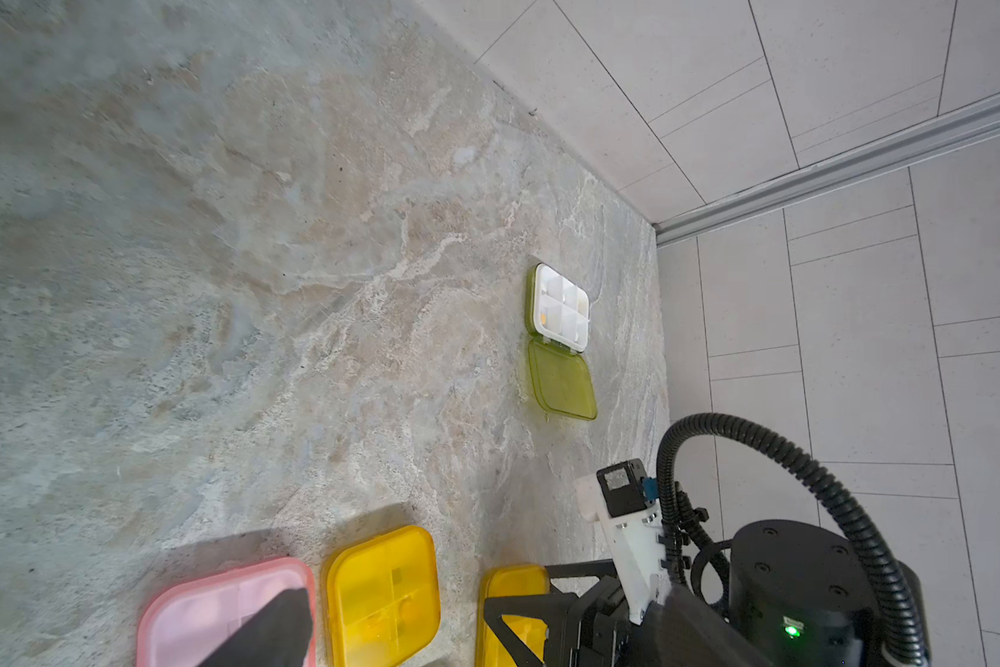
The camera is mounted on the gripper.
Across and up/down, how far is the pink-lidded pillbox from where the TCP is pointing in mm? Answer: 127 mm left and 80 mm down.
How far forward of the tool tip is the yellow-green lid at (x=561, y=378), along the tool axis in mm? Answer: 300 mm.
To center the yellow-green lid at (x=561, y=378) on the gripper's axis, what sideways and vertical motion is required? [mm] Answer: 80 mm right and 99 mm down.
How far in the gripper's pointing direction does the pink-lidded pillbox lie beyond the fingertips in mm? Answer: 51 mm.
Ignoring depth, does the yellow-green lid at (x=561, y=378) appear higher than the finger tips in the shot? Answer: Yes.
